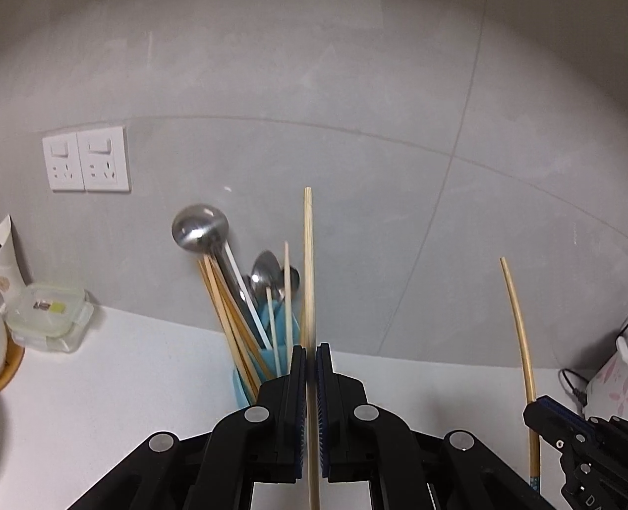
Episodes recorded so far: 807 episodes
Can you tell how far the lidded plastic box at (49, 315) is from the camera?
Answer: 35.5 cm
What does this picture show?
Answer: A black robotic gripper holds a thin wooden stick upright above a white counter, with a container of utensils and a grey tiled wall behind it.
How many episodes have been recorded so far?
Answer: 807 episodes
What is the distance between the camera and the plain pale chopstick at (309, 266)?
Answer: 14.8 cm
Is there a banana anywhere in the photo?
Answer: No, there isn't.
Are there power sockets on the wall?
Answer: Yes, there are.
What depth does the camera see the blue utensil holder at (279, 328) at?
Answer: 37.3 cm
